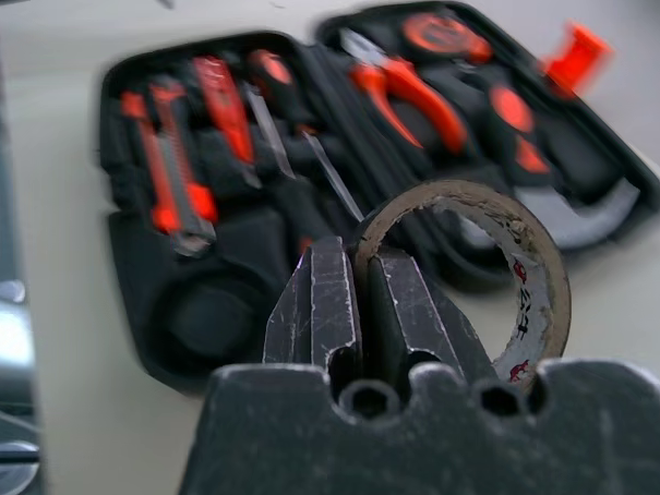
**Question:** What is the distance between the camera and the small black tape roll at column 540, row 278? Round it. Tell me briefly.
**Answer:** Around 4 inches.

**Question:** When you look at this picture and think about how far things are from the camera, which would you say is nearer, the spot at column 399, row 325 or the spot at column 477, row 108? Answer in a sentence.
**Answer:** That's the spot at column 399, row 325.

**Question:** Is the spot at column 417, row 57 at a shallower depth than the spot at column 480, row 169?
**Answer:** No

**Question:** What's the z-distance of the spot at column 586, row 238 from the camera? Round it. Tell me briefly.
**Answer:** Looks like 8 inches.

